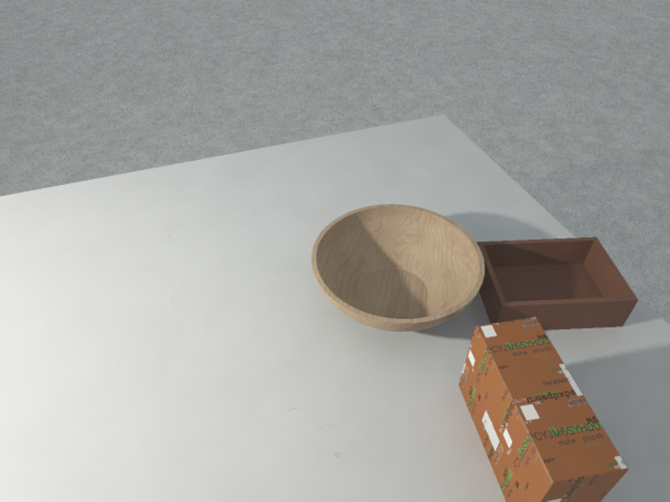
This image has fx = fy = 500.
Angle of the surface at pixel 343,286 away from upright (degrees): 51 deg
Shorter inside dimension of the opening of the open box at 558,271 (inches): 3 in
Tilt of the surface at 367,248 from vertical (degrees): 48 deg
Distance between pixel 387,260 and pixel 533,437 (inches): 9 in
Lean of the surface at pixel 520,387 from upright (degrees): 90 deg
